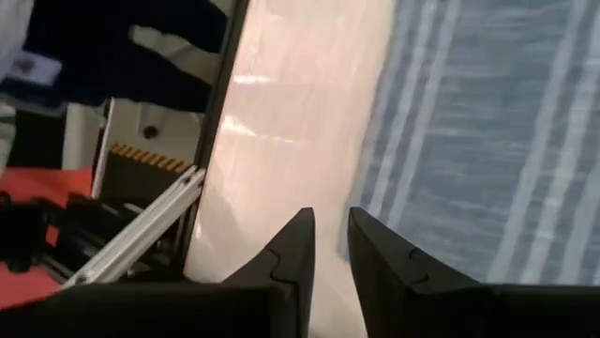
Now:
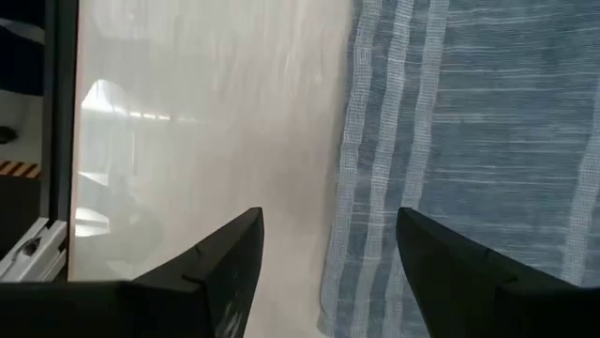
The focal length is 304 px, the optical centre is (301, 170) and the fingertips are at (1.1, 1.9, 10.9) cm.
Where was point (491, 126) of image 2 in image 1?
[464, 138]
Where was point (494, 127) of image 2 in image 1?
[466, 139]
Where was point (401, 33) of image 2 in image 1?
[412, 77]
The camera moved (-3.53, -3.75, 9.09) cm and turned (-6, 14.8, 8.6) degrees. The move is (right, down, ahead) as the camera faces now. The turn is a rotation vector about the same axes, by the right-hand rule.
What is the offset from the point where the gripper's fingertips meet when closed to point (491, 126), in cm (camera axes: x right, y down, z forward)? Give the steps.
In image 1: (464, 138)
Lens distortion: small
Without the rotation = (464, 138) rotated by (6, -14.8, -8.6) degrees = (368, 93)
Parallax in x = 368 − 491 = -123 px
Pixels from centre = 368 − 301 = 67 px
Depth = (focal length × move right − pixels from centre × move ahead) / parallax = (304 × (-3.53) − 67 × 9.09) / (-123) = (-1073.12 − 609.03) / (-123) = -1682.15 / (-123) = 13.7 cm
Right of the camera = (x − centre x) × depth / focal length = (491 − 301) × 13.7 / 304 = 8.6 cm
Down from the camera = (y − centre y) × depth / focal length = (126 − 170) × 13.7 / 304 = -2.0 cm
From the fingertips = (right, down, depth) − fingertips = (8.6, -2.0, 13.7) − (1.1, 1.9, 10.9) = (7.5, -3.9, 2.8) cm
Between the fingers? no
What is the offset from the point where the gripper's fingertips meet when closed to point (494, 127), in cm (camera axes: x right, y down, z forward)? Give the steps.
In image 1: (466, 139)
Lens distortion: small
Without the rotation = (466, 139) rotated by (6, -14.8, -8.6) degrees = (369, 94)
Parallax in x = 369 − 494 = -125 px
Pixels from centre = 369 − 301 = 68 px
Depth = (focal length × move right − pixels from centre × move ahead) / parallax = (304 × (-3.53) − 68 × 9.09) / (-125) = (-1073.12 − 618.12) / (-125) = -1691.24 / (-125) = 13.5 cm
Right of the camera = (x − centre x) × depth / focal length = (494 − 301) × 13.5 / 304 = 8.6 cm
Down from the camera = (y − centre y) × depth / focal length = (127 − 170) × 13.5 / 304 = -1.9 cm
From the fingertips = (right, down, depth) − fingertips = (8.6, -1.9, 13.5) − (1.1, 1.9, 10.9) = (7.5, -3.8, 2.6) cm
Between the fingers? no
